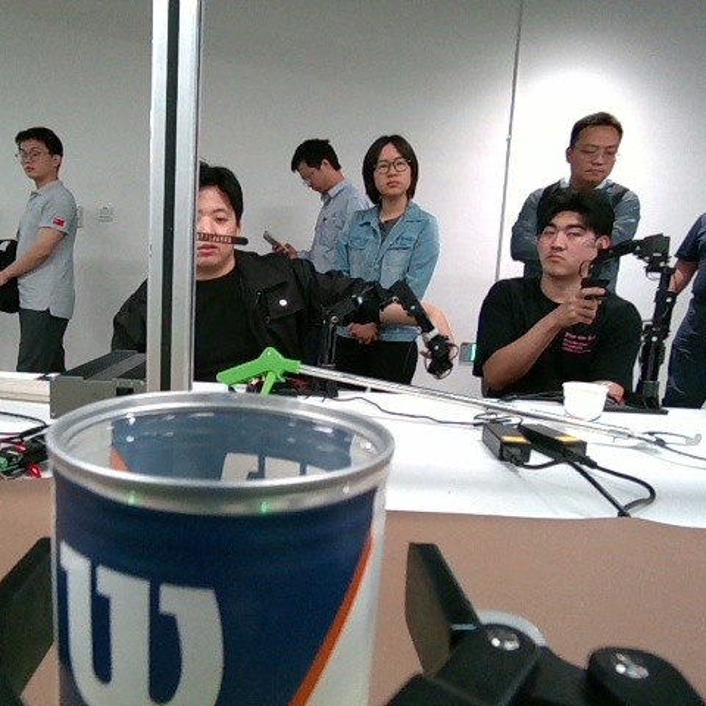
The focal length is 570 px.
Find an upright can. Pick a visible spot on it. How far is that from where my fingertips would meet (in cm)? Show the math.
Where the fingertips would meet: pixel (239, 574), depth ≈ 16.4 cm
Upright can: pixel (219, 559), depth ≈ 9.4 cm
Forward = object depth − fingertip depth = 9.4 − 16.4 = -7.0 cm
Right of the fingertips ≈ 0.1 cm
Down from the fingertips ≈ -2.9 cm
Total distance = √(forward² + right² + down²) = √((-7.0)² + 0.1² + (-2.9)²) = 7.6 cm
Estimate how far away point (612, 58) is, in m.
3.243
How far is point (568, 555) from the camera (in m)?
0.521
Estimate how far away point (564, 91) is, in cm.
327.6
